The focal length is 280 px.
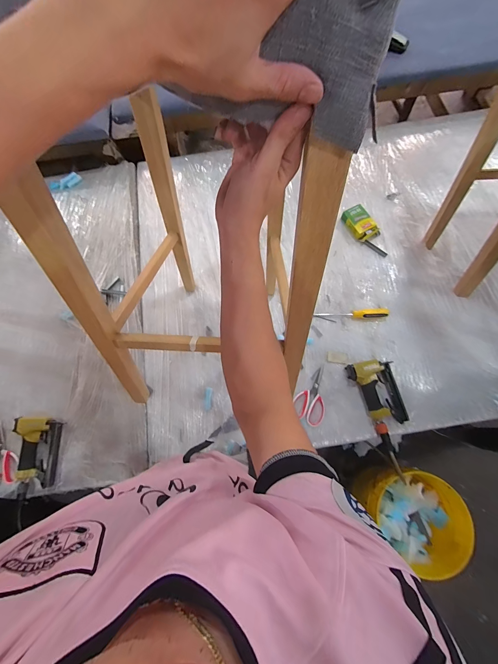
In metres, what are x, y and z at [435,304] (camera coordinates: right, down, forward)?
(0.617, -0.091, 0.914)

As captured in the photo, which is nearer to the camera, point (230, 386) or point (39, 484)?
point (230, 386)

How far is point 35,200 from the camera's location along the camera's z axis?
0.319m

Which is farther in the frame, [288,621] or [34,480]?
[34,480]

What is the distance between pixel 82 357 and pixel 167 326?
28.6 cm

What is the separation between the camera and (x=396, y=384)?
2.778 feet

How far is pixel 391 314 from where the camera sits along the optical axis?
0.912 meters

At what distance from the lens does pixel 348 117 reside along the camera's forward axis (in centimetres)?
22.8

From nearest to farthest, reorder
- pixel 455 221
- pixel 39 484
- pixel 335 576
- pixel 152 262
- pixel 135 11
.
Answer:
pixel 135 11
pixel 335 576
pixel 152 262
pixel 39 484
pixel 455 221

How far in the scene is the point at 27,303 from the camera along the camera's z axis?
3.225ft

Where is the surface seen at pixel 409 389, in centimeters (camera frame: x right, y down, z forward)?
(49.1, 17.5, 84.9)

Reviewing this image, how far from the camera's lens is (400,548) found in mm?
979

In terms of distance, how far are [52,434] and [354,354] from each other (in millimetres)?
949

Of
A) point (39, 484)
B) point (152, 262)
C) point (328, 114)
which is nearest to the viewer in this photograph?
point (328, 114)

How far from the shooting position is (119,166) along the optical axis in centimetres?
115.5

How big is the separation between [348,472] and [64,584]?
1.361 metres

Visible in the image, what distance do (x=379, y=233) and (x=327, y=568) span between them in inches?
41.64

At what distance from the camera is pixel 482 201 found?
105.3 centimetres

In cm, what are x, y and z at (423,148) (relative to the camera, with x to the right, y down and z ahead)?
(73.9, -77.5, 116.9)

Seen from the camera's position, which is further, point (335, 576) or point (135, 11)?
point (335, 576)

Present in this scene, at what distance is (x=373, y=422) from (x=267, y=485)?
652mm

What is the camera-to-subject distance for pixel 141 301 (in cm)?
95.8

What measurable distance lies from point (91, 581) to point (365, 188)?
1264mm
